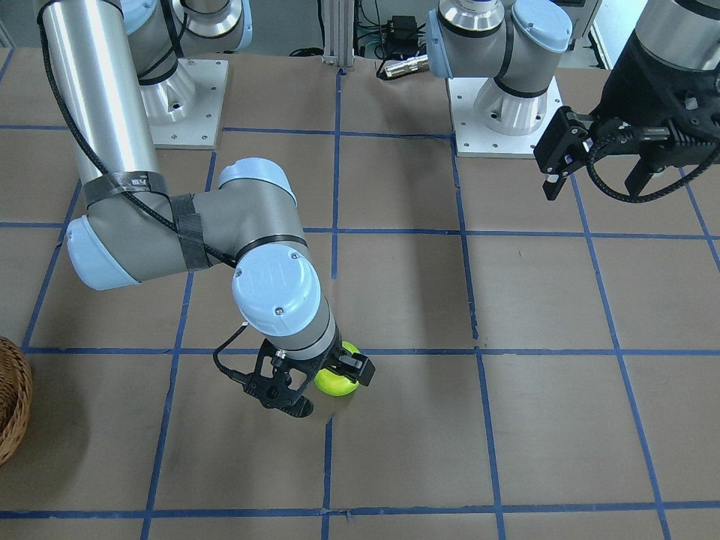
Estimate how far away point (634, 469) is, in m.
0.780
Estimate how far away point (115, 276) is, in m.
0.511
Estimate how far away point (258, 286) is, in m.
0.467
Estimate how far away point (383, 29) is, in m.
2.252
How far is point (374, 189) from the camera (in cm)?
103.0
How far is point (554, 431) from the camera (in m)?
0.805
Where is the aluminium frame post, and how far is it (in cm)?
(338, 15), 109.0 cm
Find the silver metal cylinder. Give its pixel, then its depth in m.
(410, 64), 1.184 m
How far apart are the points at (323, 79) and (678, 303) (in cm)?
84.8
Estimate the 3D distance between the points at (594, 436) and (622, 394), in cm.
8.7
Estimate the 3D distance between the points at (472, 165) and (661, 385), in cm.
53.1
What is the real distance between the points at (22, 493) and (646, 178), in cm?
88.3
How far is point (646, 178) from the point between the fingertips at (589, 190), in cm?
5.4
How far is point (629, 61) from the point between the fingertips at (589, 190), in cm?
15.9
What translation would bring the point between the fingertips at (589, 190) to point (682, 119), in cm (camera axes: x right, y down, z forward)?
-0.5, -2.3, -17.4
